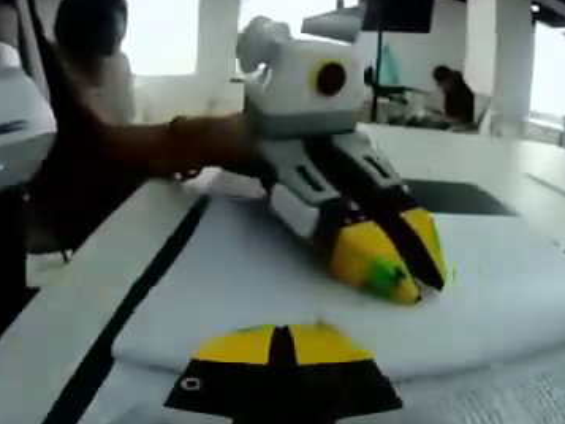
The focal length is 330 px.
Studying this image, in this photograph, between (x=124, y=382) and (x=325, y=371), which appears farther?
(x=124, y=382)

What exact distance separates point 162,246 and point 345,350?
157mm

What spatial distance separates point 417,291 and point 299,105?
13.0 cm

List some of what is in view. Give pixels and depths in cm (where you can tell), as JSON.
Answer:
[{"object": "printed page", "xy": [561, 415]}, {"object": "bulging white turned page", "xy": [228, 295], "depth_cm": 16.4}]

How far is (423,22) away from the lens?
169.4cm

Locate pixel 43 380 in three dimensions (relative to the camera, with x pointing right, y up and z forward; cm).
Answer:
(-9.6, -7.3, 9.9)

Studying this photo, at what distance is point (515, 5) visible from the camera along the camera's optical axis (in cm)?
307.5

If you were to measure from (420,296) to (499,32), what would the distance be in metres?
4.76

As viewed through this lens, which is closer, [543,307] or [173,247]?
[543,307]

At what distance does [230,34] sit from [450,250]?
4.70m

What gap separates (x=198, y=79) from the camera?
4.37 m

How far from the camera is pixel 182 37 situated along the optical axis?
410.8cm

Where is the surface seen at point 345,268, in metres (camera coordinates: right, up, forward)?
(0.033, -0.030, 0.172)

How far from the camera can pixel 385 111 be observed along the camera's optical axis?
2146mm

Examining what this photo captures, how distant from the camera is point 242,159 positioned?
250 millimetres

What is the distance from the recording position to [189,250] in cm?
20.4

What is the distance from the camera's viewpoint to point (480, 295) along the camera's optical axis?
0.553 ft

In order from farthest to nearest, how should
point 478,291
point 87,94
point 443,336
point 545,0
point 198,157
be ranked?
point 545,0 > point 87,94 > point 198,157 > point 478,291 > point 443,336
